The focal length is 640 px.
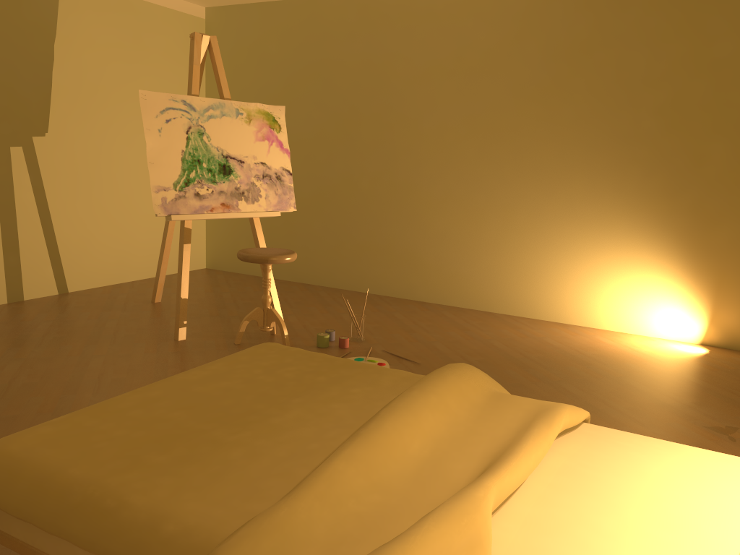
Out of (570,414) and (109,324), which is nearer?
(570,414)

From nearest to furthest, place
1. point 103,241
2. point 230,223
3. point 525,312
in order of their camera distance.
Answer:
1. point 525,312
2. point 103,241
3. point 230,223

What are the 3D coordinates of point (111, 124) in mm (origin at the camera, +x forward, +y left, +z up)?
(5087, 2051, 1213)

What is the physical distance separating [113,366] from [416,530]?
2662mm

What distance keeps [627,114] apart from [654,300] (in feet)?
4.13

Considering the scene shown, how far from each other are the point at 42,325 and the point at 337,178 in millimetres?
2525

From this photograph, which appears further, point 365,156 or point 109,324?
point 365,156

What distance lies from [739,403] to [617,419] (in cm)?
76

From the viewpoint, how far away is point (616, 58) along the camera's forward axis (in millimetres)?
4249

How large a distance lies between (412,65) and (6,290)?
11.1 feet

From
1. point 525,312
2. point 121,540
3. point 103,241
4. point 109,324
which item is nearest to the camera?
point 121,540

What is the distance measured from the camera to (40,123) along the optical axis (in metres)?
4.56

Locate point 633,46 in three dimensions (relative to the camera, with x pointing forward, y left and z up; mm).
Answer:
(4188, -1721, 1509)

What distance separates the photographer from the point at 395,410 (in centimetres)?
160

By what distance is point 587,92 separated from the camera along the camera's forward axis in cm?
436

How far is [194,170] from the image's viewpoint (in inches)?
152

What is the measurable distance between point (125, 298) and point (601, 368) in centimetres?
338

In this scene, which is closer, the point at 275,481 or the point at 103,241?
the point at 275,481

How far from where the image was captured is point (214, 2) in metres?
5.61

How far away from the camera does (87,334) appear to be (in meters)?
3.86

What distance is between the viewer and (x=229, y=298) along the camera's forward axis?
4992 millimetres

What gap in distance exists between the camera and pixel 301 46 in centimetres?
539

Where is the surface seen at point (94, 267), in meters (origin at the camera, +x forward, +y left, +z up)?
(5.11, 2.20, 0.08)
